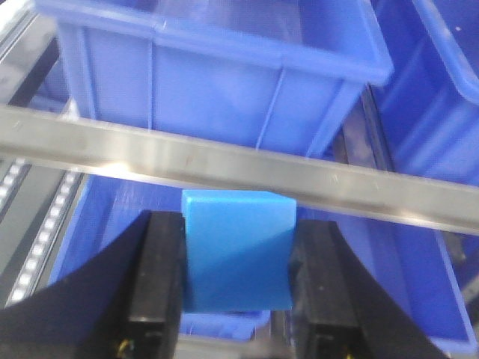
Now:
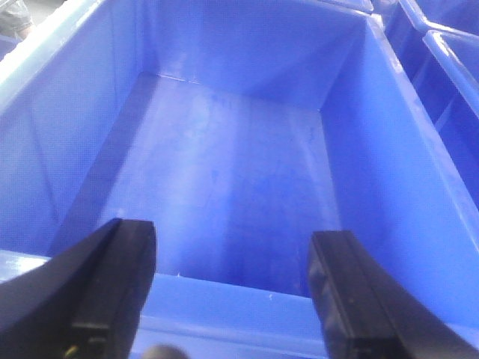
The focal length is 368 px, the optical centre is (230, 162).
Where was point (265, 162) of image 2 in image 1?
[252, 34]
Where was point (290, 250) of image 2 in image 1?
hidden
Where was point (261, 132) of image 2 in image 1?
[249, 15]
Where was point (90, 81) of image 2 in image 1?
out of view
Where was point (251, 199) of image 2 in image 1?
hidden
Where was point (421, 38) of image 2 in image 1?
out of view
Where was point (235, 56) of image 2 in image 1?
out of view
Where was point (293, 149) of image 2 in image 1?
[274, 26]
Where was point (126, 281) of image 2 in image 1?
on the gripper
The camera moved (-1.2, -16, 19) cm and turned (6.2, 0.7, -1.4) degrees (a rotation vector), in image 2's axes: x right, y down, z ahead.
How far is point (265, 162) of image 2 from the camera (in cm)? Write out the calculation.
In image 1: (252, 34)
Lens distortion: small
With the camera's turn undone = (252, 34) rotated by (-6.2, -0.7, 1.4) degrees = (249, 78)
Shift in y = 78 - 162 = -84 px
Pixels from centre = 78 - 162 = -84 px
Depth = (focal length * move down - pixels from centre * move ahead) / shift = (368 * (-16) - (-84) * 19) / (-84) = (-5888 - (-1596)) / (-84) = -4292 / (-84) = 51.1 cm
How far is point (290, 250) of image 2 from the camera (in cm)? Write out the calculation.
In image 1: hidden, so can't triangulate
Estimated depth: about 41.6 cm
